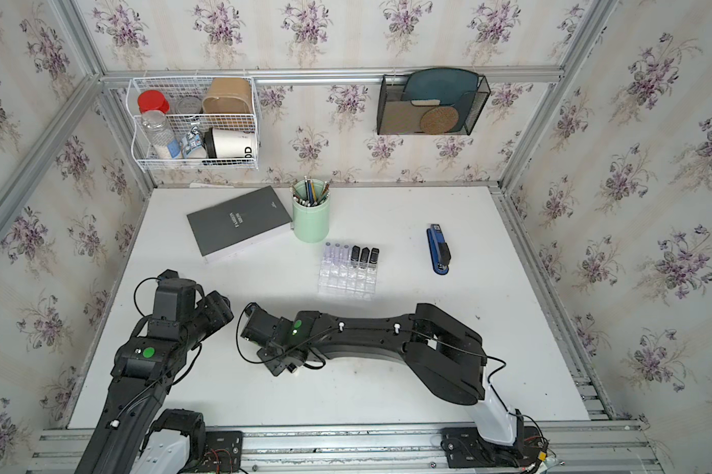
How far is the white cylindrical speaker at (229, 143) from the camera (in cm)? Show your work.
Edge pixels: (203, 143), (255, 143)
True size ≈ 12.6 cm
Apparent size = 255 - 203 = 52 px
Focal length ≈ 370 px
Distance from the camera = focal length · true size / apparent size = 370 · 12.6 / 52 = 89.7 cm
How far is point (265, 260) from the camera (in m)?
1.033
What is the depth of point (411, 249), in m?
1.080
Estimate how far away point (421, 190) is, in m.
1.235
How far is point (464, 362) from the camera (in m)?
0.507
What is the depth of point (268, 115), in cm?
108.7
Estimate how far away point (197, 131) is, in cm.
95.2
